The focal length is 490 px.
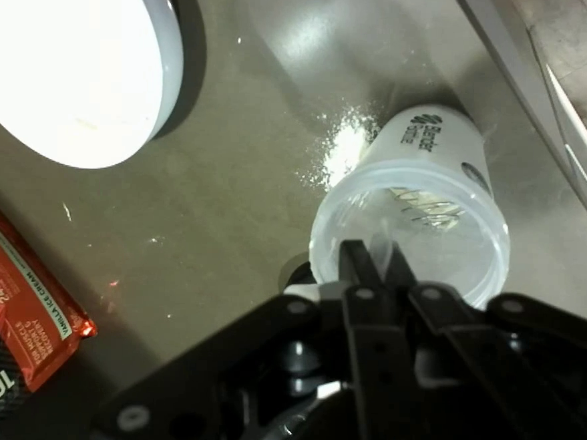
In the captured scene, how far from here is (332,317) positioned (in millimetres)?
125

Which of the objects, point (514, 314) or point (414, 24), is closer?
point (514, 314)

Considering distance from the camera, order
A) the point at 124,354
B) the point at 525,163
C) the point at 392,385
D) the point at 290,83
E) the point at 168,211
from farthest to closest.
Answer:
the point at 124,354 → the point at 168,211 → the point at 290,83 → the point at 525,163 → the point at 392,385

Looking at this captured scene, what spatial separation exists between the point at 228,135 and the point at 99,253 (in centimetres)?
20.5

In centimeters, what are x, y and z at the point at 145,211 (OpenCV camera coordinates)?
(-13.3, -0.7, 43.9)

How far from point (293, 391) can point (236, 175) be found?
28.2 cm

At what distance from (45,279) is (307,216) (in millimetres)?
301

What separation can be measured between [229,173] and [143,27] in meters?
0.137

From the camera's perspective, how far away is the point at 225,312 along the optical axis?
0.467 meters

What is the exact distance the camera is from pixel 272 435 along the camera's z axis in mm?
112

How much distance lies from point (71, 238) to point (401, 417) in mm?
475

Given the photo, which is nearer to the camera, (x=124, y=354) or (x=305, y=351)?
(x=305, y=351)

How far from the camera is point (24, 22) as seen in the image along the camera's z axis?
12.18 inches

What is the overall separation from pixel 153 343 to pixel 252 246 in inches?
7.58

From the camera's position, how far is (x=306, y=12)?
1.027 feet

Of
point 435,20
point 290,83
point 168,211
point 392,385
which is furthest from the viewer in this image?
point 168,211

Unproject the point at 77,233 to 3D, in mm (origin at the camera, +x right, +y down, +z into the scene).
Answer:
(-214, 13, 480)

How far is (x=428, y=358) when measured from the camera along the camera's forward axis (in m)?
0.113

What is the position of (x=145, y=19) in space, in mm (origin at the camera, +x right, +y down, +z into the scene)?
(-83, -113, 276)

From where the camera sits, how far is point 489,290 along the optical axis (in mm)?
223

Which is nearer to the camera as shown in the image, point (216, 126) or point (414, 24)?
point (414, 24)

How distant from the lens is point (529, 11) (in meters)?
1.015

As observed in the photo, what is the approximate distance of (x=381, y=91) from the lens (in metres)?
0.322
